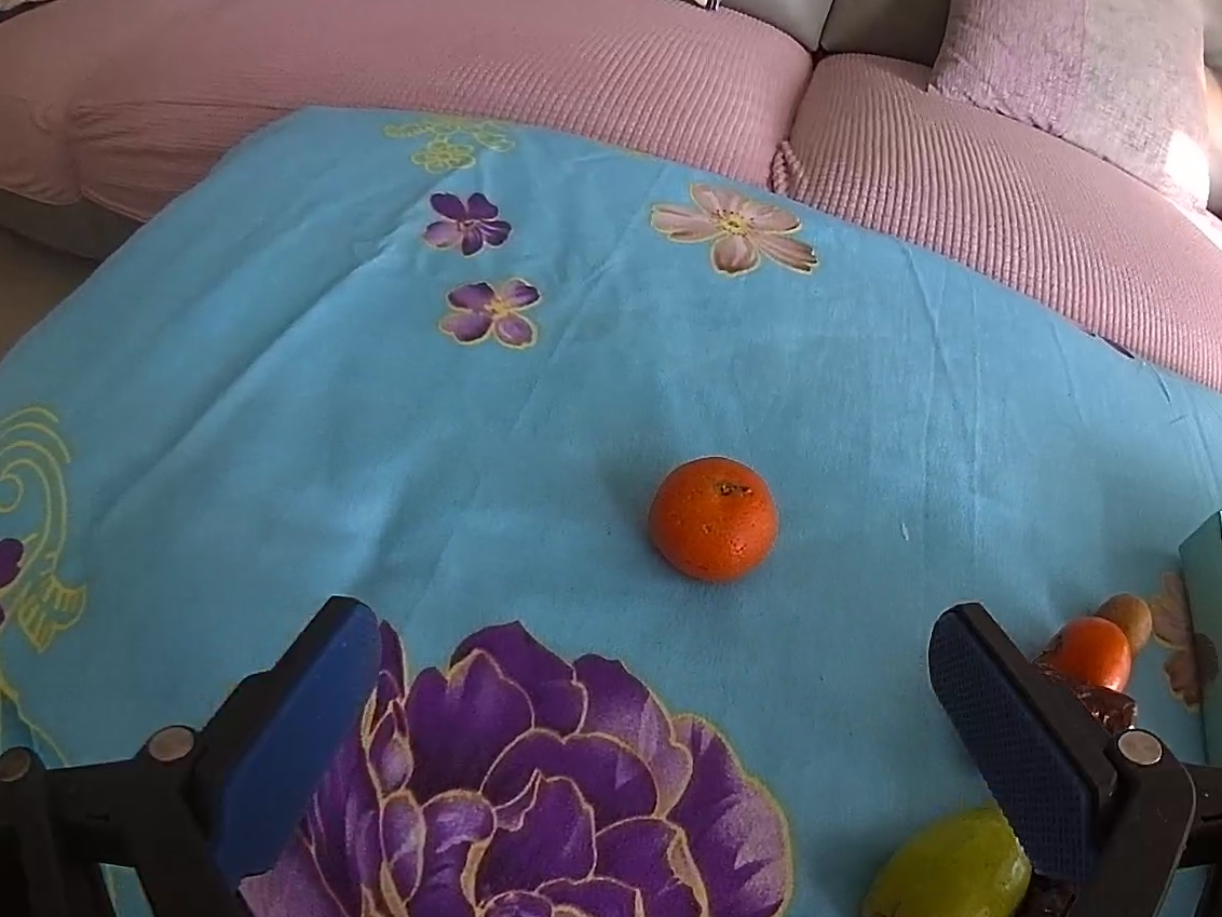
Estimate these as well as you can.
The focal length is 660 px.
From the image, the width of the lone orange is estimated at 3.9 centimetres.
The straight-line distance between the blue flowered cloth at (422, 425) and the lone orange at (713, 533) is 10.6 centimetres.
The nearer to the camera, of the lone orange and the green fruit, is the green fruit.
Relative to the camera, the blue flowered cloth sits at a depth of 21.9 centimetres.
